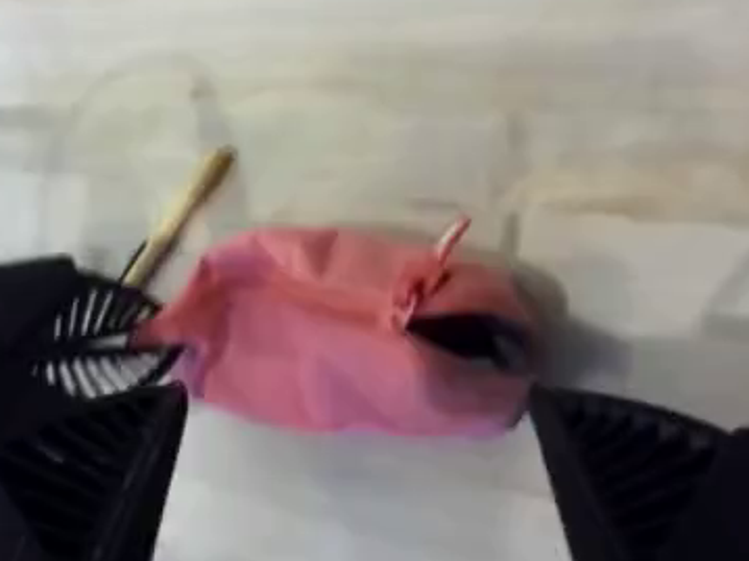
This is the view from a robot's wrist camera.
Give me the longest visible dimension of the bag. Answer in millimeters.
189

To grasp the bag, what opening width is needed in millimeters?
97

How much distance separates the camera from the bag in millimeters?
333

